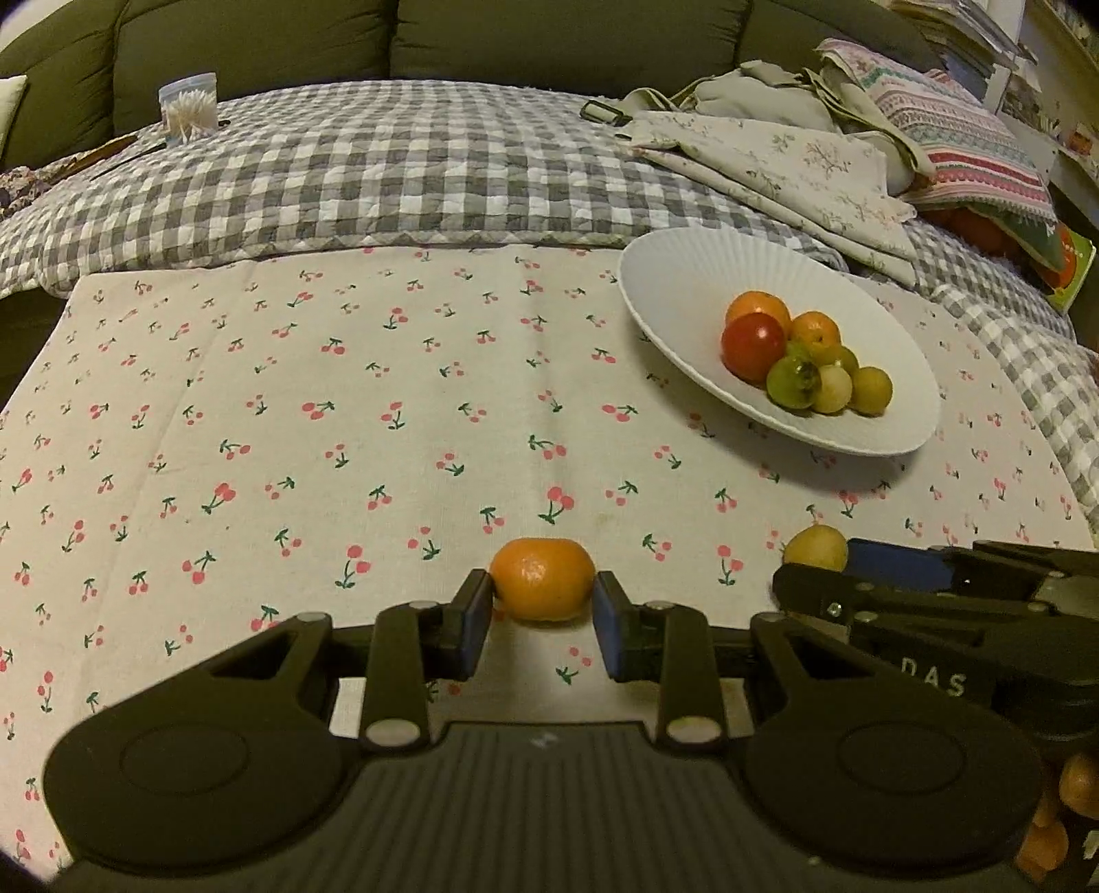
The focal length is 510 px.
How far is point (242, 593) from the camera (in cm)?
17.3
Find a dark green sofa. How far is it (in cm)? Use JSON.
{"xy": [426, 34], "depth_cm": 60.4}
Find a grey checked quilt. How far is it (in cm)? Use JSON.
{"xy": [358, 172], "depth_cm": 32.6}
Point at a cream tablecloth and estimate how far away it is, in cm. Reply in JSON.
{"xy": [274, 411], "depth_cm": 23.5}
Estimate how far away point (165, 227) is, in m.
0.296
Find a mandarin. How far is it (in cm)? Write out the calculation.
Location: (542, 579)
Endpoints: (542, 538), (542, 623)
Size in pixels = 623 - 538 = 85 px
Physical size ≈ 2.8 cm
Distance = focal length × physical size / size in pixels = 510 × 2.8 / 85 = 16.8 cm
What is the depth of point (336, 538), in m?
0.195
